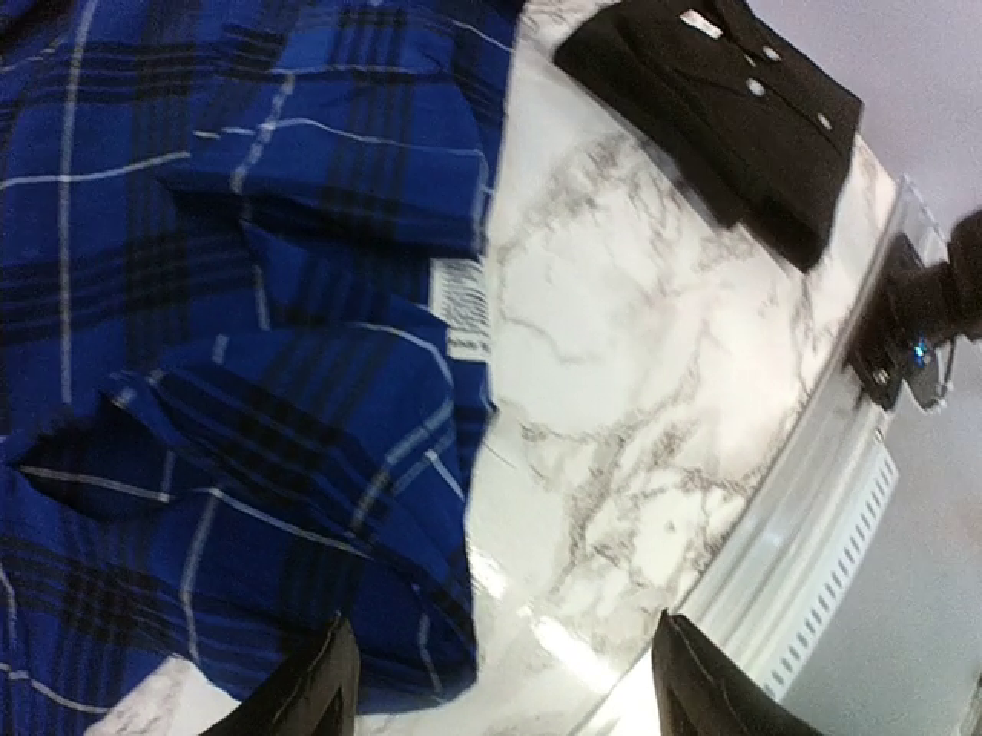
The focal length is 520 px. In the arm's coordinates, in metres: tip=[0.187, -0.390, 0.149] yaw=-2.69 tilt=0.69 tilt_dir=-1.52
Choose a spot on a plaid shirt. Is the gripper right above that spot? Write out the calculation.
Plaid shirt: at (247, 183)
Where the gripper would land: (425, 567)
Error right in the picture ≈ -0.081 m
Error up in the picture ≈ 0.152 m
Picture right, in the arm's axes = (cos(yaw), sin(yaw)) = (cos(-2.69), sin(-2.69)) = (-0.900, -0.436)
Picture up, in the arm's axes = (-sin(yaw), cos(yaw)) = (0.436, -0.900)
Move = error right * picture right + error up * picture up = -0.081 * (-0.900, -0.436) + 0.152 * (0.436, -0.900) = (0.139, -0.101) m
Goal = tip + move = (0.187, -0.390) + (0.139, -0.101) = (0.326, -0.491) m
Distance to move = sqrt(0.139^2 + (-0.101)^2) = 0.172 m
Lined up (within 0.02 m)? 0.172 >= 0.02, so no
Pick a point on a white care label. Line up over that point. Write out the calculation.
White care label: at (458, 299)
Where the gripper would land: (425, 567)
Error right in the picture ≈ 0.018 m
Error up in the picture ≈ 0.115 m
Picture right, in the arm's axes = (cos(yaw), sin(yaw)) = (cos(-2.69), sin(-2.69)) = (-0.900, -0.436)
Picture up, in the arm's axes = (-sin(yaw), cos(yaw)) = (0.436, -0.900)
Move = error right * picture right + error up * picture up = 0.018 * (-0.900, -0.436) + 0.115 * (0.436, -0.900) = (0.034, -0.111) m
Goal = tip + move = (0.187, -0.390) + (0.034, -0.111) = (0.221, -0.501) m
Distance to move = sqrt(0.034^2 + (-0.111)^2) = 0.116 m
Lined up already (within 0.02 m)? 0.116 >= 0.02, so no
